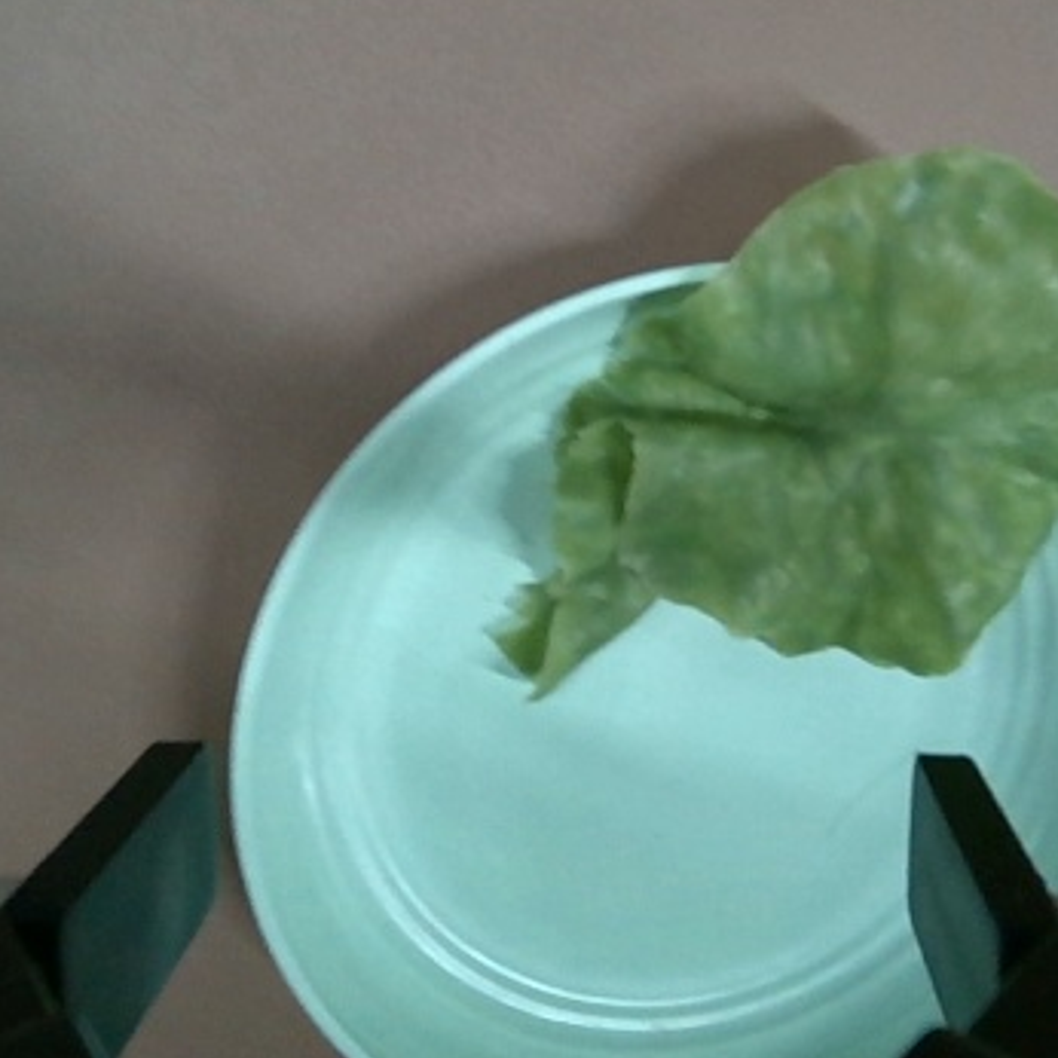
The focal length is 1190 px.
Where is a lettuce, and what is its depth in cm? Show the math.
Position in the image: (830, 447)
Endpoints: (641, 306), (989, 619)
Apparent span = √((989 - 641)² + (619 - 306)²) = 468 px
Real span ≈ 10.0 cm
Depth = focal length × real span / apparent span = 1190 × 10.0 / 468 = 25.4 cm
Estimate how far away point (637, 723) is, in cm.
26.0
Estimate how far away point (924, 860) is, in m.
0.143
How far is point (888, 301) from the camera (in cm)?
22.6
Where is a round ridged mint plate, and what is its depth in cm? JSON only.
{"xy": [625, 876], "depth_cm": 26.4}
